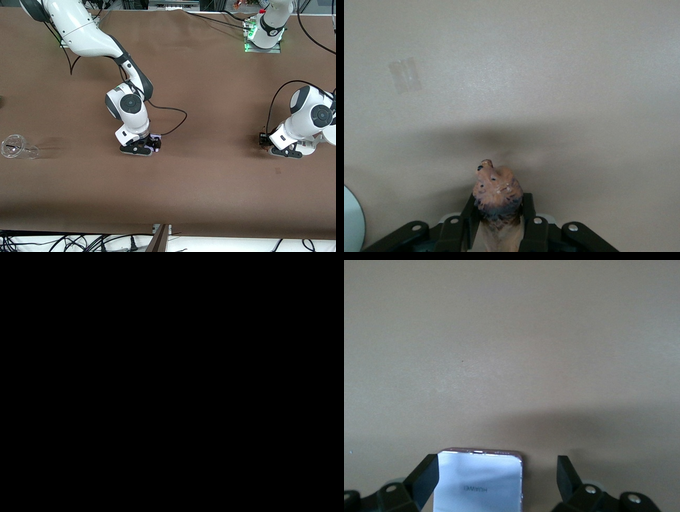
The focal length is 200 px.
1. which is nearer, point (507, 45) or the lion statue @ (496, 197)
The lion statue @ (496, 197)
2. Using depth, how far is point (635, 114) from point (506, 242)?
17.4cm
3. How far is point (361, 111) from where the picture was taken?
18.0cm
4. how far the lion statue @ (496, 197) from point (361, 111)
14.6cm
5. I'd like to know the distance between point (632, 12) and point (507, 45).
12.6cm
